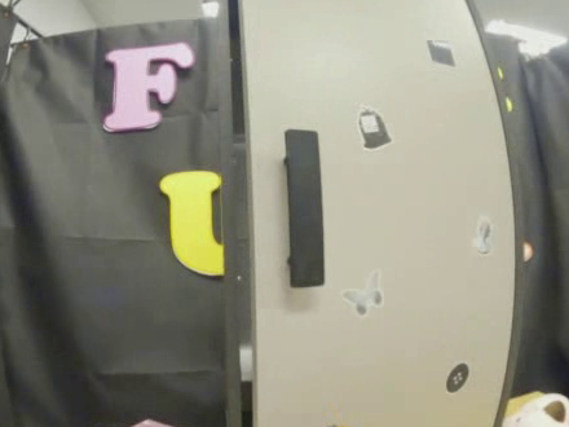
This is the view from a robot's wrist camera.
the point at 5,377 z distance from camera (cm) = 90.8
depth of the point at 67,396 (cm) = 95.3
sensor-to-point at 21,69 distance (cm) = 116.6
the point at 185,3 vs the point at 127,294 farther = point at 185,3
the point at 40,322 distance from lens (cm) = 99.5
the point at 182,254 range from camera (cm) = 110.9
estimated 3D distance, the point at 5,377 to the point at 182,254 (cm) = 68.8
